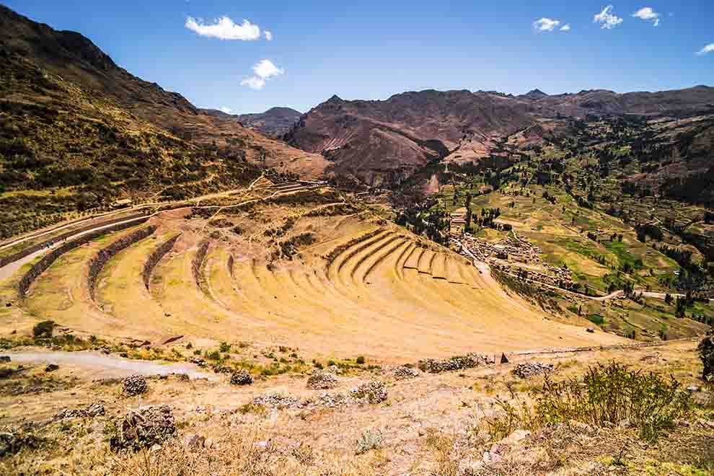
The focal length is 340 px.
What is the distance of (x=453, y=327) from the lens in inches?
1620

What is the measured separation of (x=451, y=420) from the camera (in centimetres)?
1311

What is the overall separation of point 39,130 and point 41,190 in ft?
61.4

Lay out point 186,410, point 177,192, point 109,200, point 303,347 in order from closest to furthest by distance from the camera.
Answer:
point 186,410
point 303,347
point 109,200
point 177,192

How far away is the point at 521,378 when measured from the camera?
59.8 feet

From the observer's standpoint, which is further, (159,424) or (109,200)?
(109,200)

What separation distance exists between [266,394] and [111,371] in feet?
28.6

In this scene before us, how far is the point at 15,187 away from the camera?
4622 cm

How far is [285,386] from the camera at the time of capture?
1761 cm

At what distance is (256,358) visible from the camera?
2230 cm

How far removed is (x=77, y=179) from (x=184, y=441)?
198 feet

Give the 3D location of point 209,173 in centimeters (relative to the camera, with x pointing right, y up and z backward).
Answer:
(-3408, 1492, -7756)

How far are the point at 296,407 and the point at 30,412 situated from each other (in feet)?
32.9

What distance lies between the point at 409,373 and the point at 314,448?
10.7 m

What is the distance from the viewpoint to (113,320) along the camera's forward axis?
25.3 meters

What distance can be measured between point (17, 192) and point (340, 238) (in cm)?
4964

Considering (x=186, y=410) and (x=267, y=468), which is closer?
(x=267, y=468)

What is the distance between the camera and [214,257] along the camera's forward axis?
46.6 metres

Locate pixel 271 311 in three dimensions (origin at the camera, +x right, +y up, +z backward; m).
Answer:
(-9.11, -7.80, -35.78)

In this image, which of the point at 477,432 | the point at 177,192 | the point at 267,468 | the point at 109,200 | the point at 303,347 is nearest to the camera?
the point at 267,468

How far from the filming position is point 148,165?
222ft

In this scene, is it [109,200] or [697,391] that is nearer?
[697,391]

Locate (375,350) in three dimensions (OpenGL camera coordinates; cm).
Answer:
(150, -913, -2733)
